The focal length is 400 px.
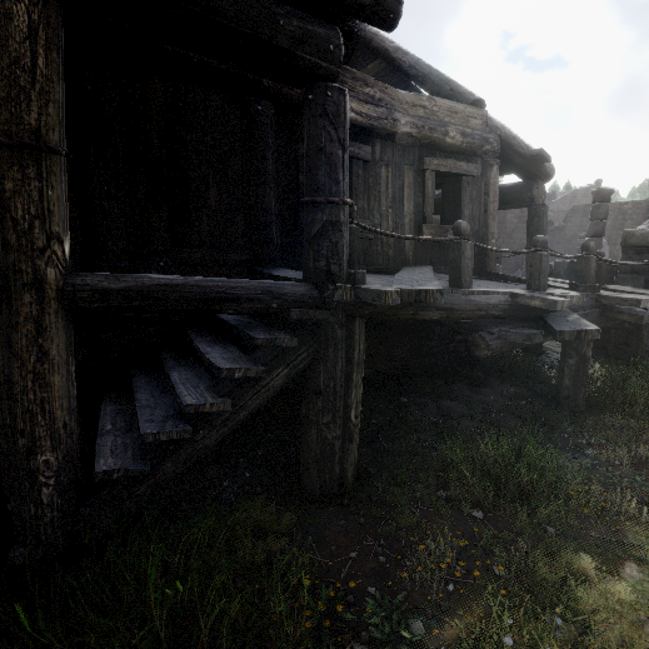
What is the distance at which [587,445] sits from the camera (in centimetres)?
515

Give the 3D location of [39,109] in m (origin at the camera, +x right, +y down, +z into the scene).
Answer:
(-1.77, -1.34, 2.59)

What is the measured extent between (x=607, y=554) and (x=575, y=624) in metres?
1.05

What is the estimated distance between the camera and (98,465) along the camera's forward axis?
9.82ft

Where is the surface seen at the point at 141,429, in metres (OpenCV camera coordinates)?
(-1.40, 0.81, 3.10)

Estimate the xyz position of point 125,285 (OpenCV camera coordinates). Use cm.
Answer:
(-144, -28, 296)

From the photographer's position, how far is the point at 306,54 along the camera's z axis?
3.43 meters

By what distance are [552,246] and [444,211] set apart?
124ft

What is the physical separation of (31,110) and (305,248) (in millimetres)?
2139

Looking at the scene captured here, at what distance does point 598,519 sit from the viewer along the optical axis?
12.3 ft

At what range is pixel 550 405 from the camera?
6670 mm

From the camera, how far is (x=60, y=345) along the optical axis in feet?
9.19

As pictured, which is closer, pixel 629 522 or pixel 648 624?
pixel 648 624

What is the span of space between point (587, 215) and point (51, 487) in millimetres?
43940

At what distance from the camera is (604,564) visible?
10.2 feet

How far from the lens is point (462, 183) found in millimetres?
7439

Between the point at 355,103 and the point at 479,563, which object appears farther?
the point at 355,103

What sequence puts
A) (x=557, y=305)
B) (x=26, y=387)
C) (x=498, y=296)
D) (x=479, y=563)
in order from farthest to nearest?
(x=498, y=296) → (x=557, y=305) → (x=479, y=563) → (x=26, y=387)

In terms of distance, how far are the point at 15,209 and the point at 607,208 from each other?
48.2 feet

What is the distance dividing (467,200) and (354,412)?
5.34 meters

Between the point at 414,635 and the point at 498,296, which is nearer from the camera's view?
the point at 414,635

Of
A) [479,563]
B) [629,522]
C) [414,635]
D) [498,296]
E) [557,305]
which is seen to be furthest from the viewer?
[498,296]

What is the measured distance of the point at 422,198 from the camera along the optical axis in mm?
7095
